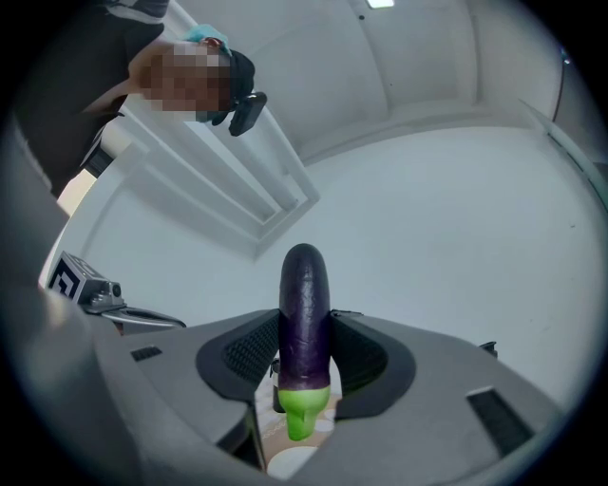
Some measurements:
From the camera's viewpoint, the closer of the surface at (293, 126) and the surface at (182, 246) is the surface at (182, 246).
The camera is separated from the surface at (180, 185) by 67 cm.
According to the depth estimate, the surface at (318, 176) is 117 cm from the camera.
